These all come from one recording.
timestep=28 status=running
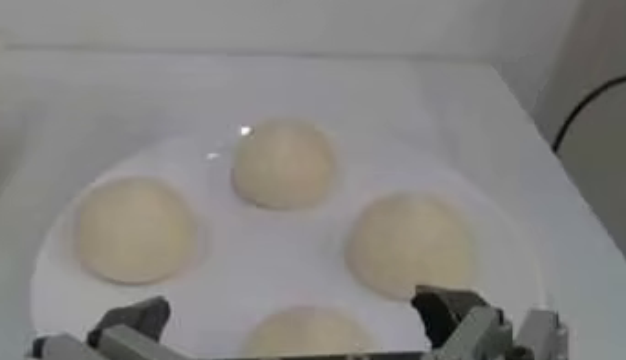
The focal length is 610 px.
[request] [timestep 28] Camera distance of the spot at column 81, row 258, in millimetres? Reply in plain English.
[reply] About 392 mm.
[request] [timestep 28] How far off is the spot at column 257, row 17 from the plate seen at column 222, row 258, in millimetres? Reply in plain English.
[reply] Just about 366 mm.
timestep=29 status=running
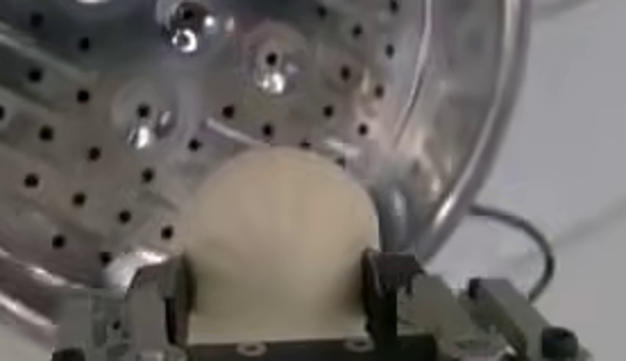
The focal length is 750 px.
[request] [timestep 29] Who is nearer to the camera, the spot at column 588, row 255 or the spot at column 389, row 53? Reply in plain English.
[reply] The closer one is the spot at column 389, row 53.
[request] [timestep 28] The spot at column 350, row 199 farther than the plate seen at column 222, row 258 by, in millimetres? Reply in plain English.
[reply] 69 mm, approximately.
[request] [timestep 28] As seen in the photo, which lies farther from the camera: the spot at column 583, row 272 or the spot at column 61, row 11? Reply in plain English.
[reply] It's the spot at column 61, row 11.
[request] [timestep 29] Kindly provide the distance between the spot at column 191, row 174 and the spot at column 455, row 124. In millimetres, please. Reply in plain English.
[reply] Around 138 mm.
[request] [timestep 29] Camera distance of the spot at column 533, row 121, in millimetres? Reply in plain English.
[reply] The camera is 675 mm from the spot at column 533, row 121.
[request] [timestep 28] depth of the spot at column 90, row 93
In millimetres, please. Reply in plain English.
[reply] Approximately 627 mm.
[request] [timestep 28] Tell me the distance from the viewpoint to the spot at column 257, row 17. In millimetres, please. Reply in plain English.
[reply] 695 mm, roughly.
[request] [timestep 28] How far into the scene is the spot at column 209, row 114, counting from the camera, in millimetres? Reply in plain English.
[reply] Maybe 614 mm.
